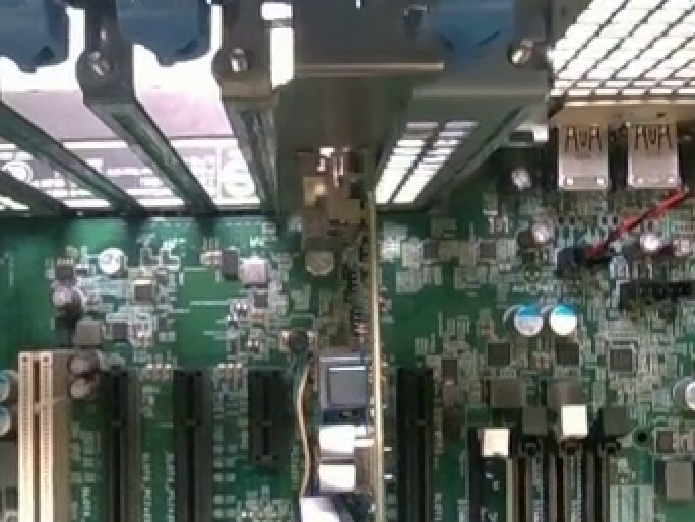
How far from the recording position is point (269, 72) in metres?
0.118

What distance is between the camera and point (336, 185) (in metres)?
0.182

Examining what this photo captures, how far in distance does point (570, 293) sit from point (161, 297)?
114 millimetres

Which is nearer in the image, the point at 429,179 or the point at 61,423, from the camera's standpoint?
the point at 429,179

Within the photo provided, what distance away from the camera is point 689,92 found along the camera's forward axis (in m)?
0.192

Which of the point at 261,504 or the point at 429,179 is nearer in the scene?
the point at 429,179

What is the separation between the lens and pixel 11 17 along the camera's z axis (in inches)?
4.09

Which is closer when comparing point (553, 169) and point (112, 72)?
point (112, 72)

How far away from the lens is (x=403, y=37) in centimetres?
11.6

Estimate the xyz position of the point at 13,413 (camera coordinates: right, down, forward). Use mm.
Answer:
(-93, 42, 213)

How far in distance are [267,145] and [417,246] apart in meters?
0.088

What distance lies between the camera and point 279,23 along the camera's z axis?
0.118 metres

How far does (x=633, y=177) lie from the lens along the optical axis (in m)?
0.215

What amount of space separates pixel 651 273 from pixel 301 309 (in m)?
0.097

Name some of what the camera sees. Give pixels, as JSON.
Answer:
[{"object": "gpu", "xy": [340, 429]}]

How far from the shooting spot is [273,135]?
0.141m

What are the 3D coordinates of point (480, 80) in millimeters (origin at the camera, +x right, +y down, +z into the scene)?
(19, -26, 119)

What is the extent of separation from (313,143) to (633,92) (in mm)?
85
